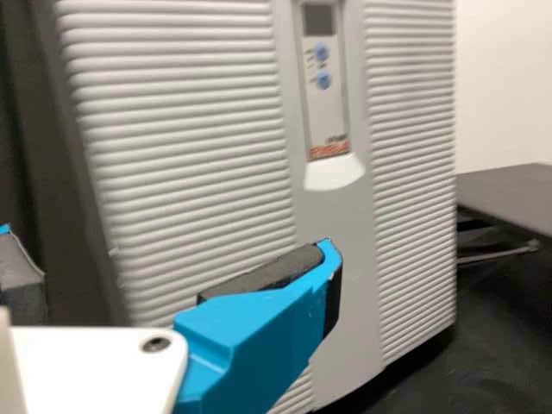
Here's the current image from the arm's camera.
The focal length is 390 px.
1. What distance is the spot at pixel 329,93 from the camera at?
10.7 in
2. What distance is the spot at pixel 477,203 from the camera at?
17.8 in
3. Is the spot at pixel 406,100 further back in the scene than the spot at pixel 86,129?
yes
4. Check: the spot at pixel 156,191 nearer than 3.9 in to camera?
no
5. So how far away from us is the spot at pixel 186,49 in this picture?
8.7 in
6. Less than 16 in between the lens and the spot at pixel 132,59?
yes
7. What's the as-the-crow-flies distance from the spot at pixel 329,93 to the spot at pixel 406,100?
3.0 in
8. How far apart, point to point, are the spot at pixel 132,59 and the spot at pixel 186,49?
1.2 in
